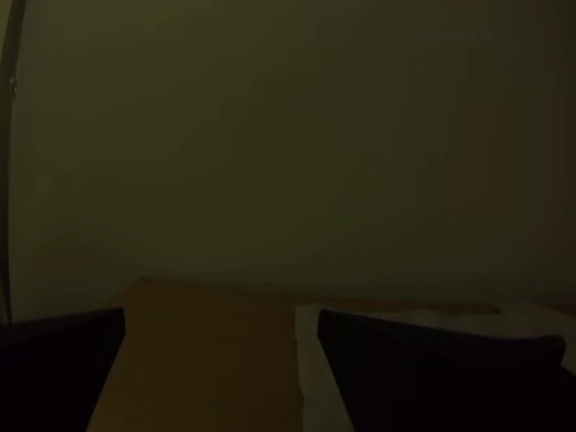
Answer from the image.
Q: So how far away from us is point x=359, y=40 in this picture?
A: 0.53m
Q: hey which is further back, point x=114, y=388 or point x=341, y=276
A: point x=341, y=276
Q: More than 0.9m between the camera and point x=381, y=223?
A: no
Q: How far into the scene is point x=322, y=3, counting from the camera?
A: 0.51m
